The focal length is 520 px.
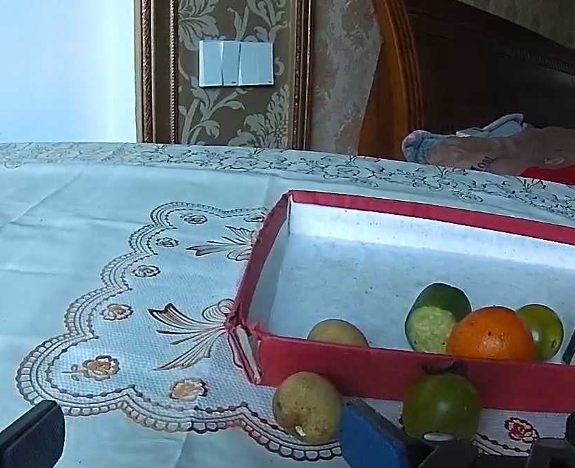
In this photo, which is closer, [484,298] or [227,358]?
[227,358]

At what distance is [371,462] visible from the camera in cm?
11.4

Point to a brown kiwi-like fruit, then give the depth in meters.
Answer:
(307, 406), 0.194 meters

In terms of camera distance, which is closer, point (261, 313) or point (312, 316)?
point (261, 313)

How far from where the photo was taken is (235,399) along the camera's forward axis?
0.222 meters

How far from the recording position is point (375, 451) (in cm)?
11.3

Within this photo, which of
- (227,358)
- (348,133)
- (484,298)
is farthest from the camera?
(348,133)

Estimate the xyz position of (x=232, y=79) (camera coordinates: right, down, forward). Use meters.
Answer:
(-0.101, -0.305, 0.995)

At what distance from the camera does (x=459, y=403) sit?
0.634 ft

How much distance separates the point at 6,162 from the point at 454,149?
0.969 m

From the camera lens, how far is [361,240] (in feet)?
1.301

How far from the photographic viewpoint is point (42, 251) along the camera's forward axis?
0.343 m

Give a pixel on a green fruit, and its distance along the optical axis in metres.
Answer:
[440,402], 0.194 metres

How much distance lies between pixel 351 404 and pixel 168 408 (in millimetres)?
107

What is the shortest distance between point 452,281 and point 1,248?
325 millimetres

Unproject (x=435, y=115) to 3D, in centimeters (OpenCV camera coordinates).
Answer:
(40.0, -31.8, 133.8)

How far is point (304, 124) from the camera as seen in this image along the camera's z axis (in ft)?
3.813

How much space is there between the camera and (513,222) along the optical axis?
1.273ft

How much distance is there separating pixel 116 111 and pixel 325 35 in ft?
1.853
